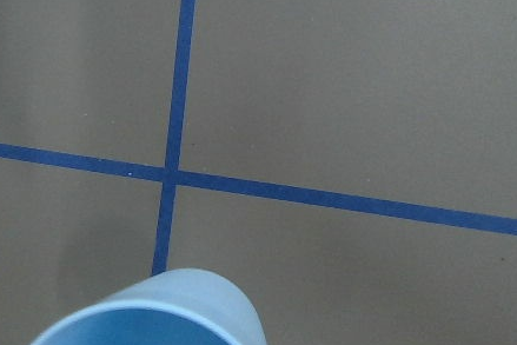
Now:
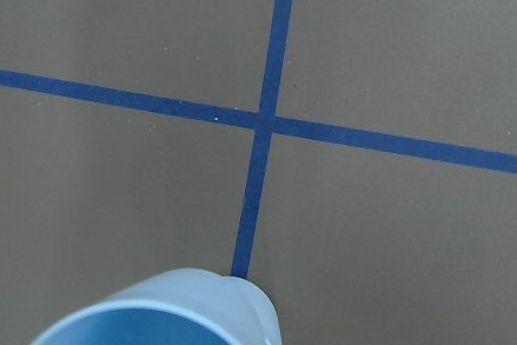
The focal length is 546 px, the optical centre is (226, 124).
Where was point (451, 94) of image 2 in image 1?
[321, 149]
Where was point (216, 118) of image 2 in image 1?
[129, 173]
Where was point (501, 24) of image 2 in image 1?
[359, 88]
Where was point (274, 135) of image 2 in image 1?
[178, 187]
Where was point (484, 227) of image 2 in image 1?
[352, 260]
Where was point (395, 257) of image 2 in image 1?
[280, 287]
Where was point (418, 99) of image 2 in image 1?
[294, 153]
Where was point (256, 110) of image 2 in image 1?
[162, 165]
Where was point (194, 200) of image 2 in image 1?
[115, 243]
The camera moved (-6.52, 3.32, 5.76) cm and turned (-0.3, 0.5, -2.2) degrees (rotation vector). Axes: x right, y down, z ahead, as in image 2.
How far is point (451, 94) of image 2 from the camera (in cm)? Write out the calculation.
Match in image 1: (321, 149)
Lens distortion: small
With the camera's turn undone = (321, 149) rotated by (0.3, -0.5, 2.2) degrees = (315, 150)
Disparity in x = 315 - 451 = -136 px
Pixels from centre = 315 - 226 = 89 px
Depth = (focal length * move right - pixels from centre * move ahead) / disparity = (546 * (-6.52) - 89 * 5.76) / (-136) = (-3559.92 - 512.64) / (-136) = -4072.56 / (-136) = 29.9 cm
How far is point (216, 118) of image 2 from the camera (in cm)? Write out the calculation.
Match in image 1: (129, 173)
Lens distortion: small
With the camera's turn undone = (129, 173) rotated by (0.3, -0.5, 2.2) degrees = (122, 166)
Disparity in x = 122 - 216 = -94 px
Pixels from centre = 122 - 226 = -104 px
Depth = (focal length * move right - pixels from centre * move ahead) / disparity = (546 * (-6.52) - (-104) * 5.76) / (-94) = (-3559.92 - (-599.04)) / (-94) = -2960.88 / (-94) = 31.5 cm
